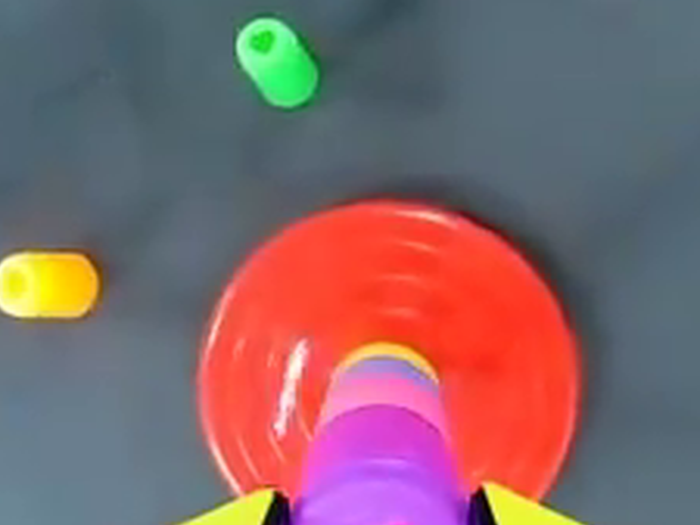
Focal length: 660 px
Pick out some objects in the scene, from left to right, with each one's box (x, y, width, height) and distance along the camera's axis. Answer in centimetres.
1. red plate: [199, 202, 383, 295]; 27.5 cm
2. green plastic cup: [236, 19, 84, 90]; 25.9 cm

